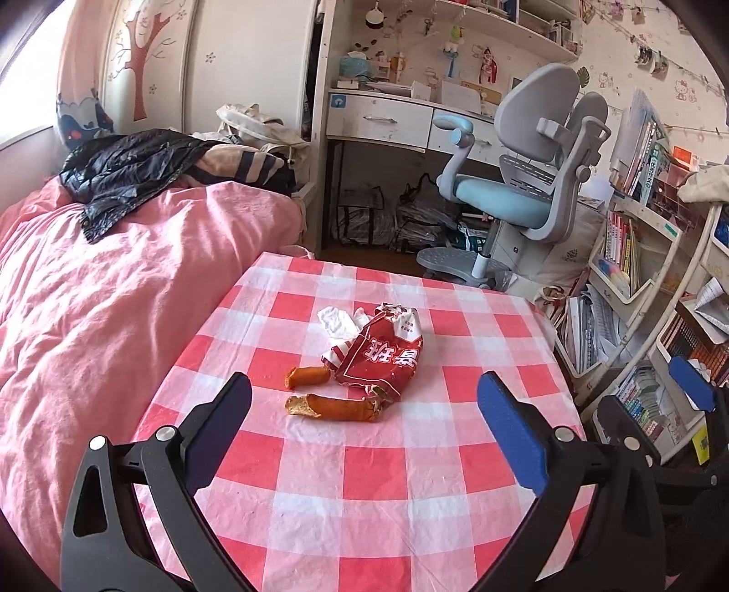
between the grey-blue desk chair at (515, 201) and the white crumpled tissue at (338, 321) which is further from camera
grey-blue desk chair
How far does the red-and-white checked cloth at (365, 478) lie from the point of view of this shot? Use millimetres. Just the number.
208
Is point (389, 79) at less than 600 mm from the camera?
No
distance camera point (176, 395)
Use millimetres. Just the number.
236
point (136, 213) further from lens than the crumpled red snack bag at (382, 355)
Yes
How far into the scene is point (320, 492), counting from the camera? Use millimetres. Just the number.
193
